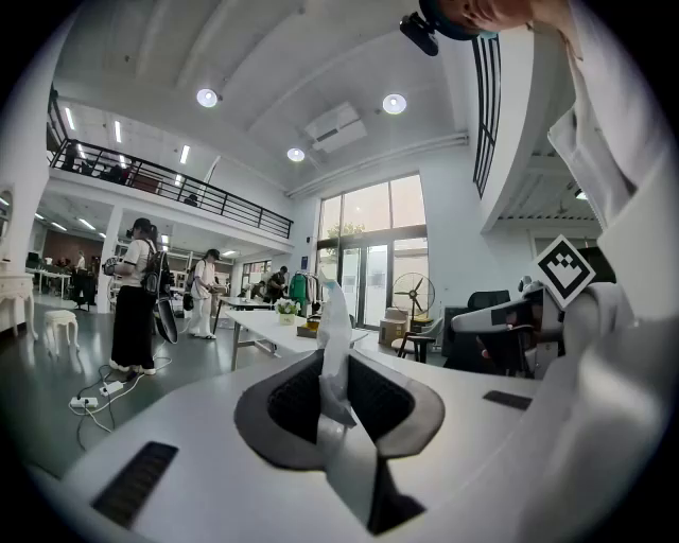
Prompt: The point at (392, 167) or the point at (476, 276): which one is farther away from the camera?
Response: point at (392, 167)

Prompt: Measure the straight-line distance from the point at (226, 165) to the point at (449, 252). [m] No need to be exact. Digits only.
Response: 6.8

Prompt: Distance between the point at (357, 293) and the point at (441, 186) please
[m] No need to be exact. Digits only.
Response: 3.6

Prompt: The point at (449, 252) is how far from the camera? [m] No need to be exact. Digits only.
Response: 3.1

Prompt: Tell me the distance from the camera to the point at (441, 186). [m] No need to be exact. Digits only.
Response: 3.3

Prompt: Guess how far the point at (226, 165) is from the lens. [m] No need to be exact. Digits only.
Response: 4.0

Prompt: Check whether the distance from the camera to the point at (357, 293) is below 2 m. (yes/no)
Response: no

